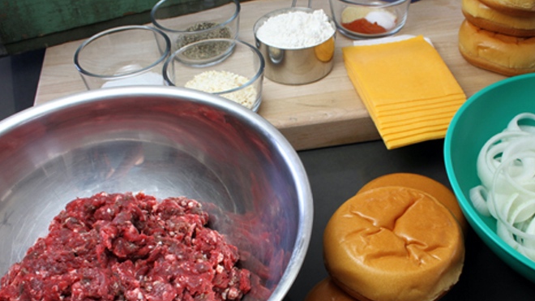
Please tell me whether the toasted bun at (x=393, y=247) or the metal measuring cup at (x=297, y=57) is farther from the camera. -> metal measuring cup
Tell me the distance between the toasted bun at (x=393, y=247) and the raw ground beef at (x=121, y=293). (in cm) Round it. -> 18
